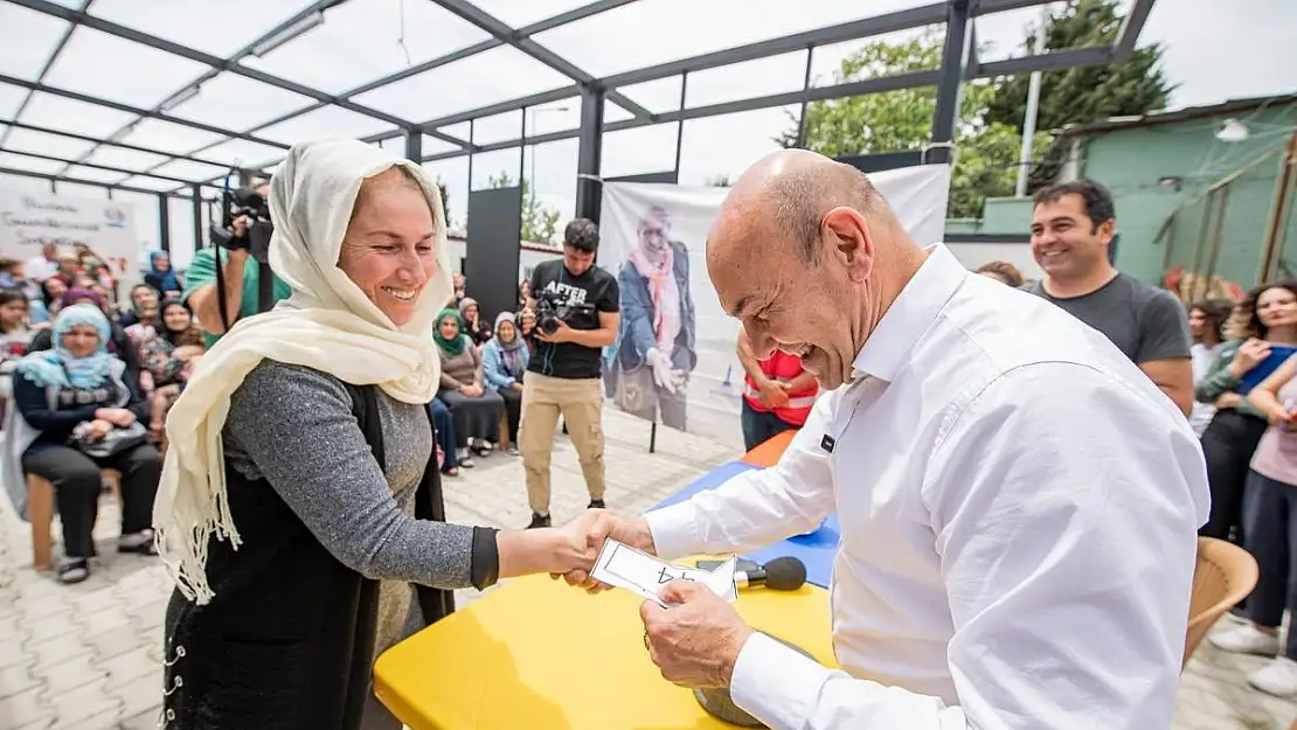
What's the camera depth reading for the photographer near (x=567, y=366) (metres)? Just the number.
3.662

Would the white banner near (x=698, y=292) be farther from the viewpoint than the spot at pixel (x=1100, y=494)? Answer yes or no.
Yes

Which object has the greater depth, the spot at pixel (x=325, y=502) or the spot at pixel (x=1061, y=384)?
spot at pixel (x=325, y=502)

